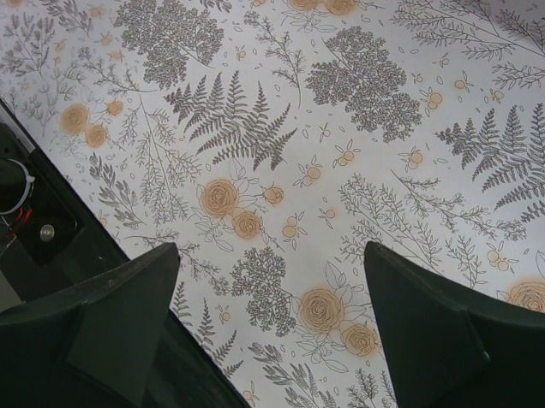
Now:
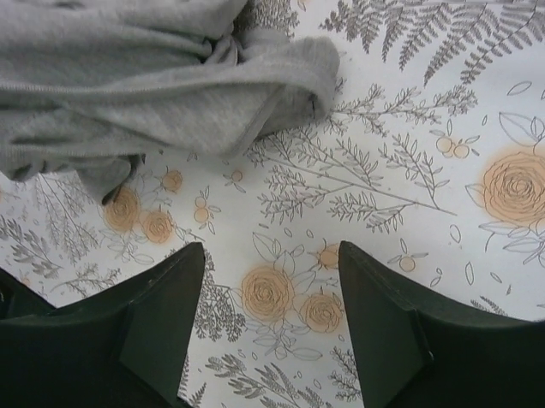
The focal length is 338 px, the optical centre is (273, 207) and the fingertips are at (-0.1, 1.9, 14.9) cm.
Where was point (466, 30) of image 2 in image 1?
[536, 185]
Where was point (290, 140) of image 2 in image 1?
[382, 206]
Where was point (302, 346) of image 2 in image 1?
[334, 359]
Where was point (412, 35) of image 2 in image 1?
[498, 171]
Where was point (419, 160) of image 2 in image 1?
[471, 259]
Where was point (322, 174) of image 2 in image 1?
[397, 240]
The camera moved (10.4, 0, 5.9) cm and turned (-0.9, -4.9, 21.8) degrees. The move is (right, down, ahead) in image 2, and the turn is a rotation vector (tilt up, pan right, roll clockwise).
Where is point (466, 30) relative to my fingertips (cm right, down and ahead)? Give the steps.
Same point in image 1: (536, 185)
Lens distortion: small
Without the rotation = (536, 185) rotated by (0.9, 4.9, -21.8) degrees = (555, 69)
Disparity in x = 555 − 466 = 89 px
Pixels from centre = 555 − 273 = 282 px
Depth = (focal length × move right − pixels from centre × move ahead) ÷ disparity = (338 × 10.4 − 282 × 5.9) ÷ 89 = (3515.2 − 1663.8) ÷ 89 = 1851.4 ÷ 89 = 20.8 cm
Right of the camera ≈ 12.0 cm
Down from the camera ≈ -11.0 cm
From the fingertips = (right, down, depth) − fingertips = (12.0, -11.0, 20.8) − (-0.1, 1.9, 14.9) = (12.1, -12.9, 5.9) cm
If I closed now, would that point be between the fingertips? no
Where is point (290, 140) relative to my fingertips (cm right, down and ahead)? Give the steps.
Same point in image 1: (382, 206)
Lens distortion: small
Without the rotation = (382, 206) rotated by (0.9, 4.9, -21.8) degrees = (405, 153)
Disparity in x = 405 − 290 = 115 px
Pixels from centre = 405 − 273 = 132 px
Depth = (focal length × move right − pixels from centre × move ahead) ÷ disparity = (338 × 10.4 − 132 × 5.9) ÷ 115 = (3515.2 − 778.8) ÷ 115 = 2736.4 ÷ 115 = 23.8 cm
Right of the camera = (x − centre x) × depth ÷ focal length = (290 − 273) × 23.8 ÷ 338 = 1.2 cm
Down from the camera = (y − centre y) × depth ÷ focal length = (140 − 207) × 23.8 ÷ 338 = -4.7 cm
From the fingertips = (right, down, depth) − fingertips = (1.2, -4.7, 23.8) − (-0.1, 1.9, 14.9) = (1.3, -6.6, 8.9) cm
If I closed now, would that point be between the fingertips? no
